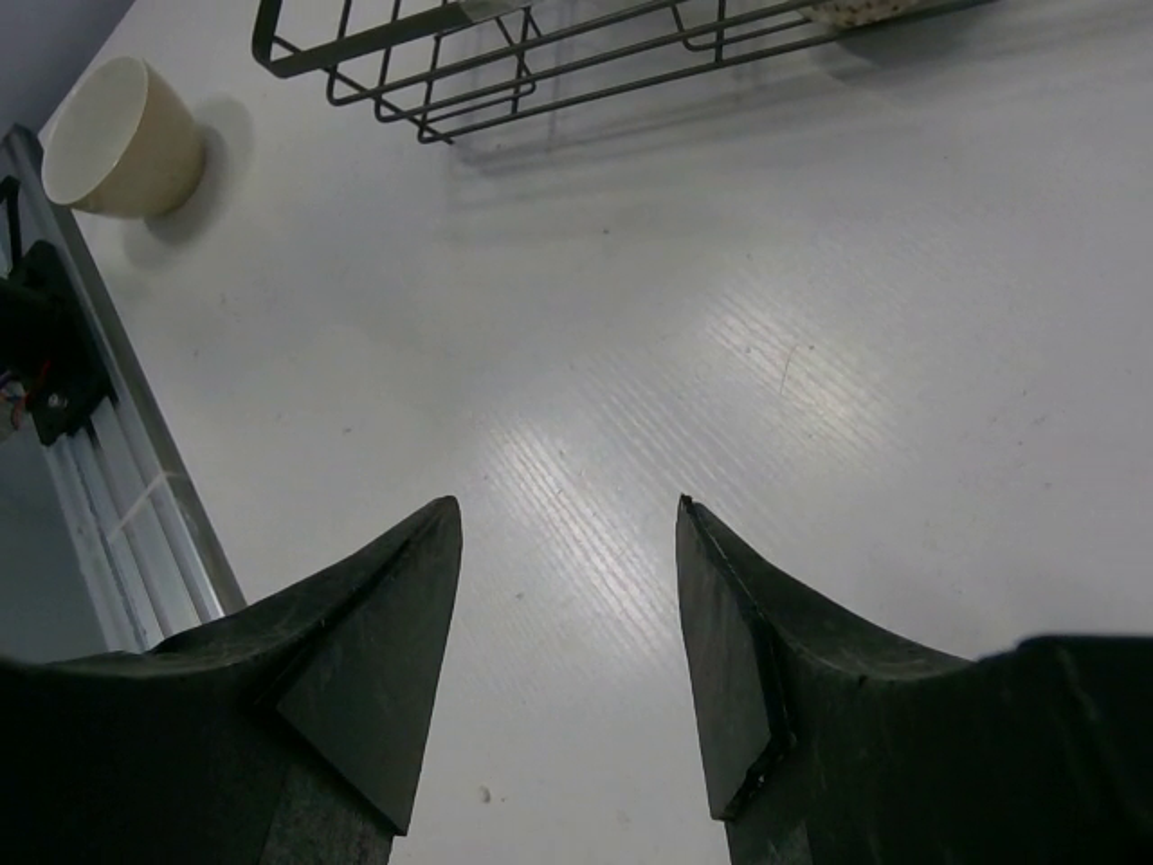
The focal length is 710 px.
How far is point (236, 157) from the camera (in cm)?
51.0
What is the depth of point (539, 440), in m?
0.336
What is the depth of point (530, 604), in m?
0.316
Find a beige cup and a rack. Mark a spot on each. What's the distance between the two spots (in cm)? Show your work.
Beige cup: at (154, 139), depth ≈ 47.7 cm
Rack: at (458, 67), depth ≈ 33.3 cm
Difference in the image plane ≈ 23.7 cm
Depth difference = 47.7 - 33.3 = 14.4 cm
Distance = √(difference in the image plane² + depth difference²) = √(23.7² + 14.4²) = 27.7 cm
